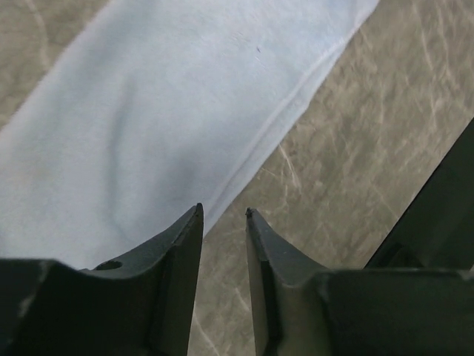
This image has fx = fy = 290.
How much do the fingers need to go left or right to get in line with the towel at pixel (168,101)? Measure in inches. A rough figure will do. It's 2 inches left.
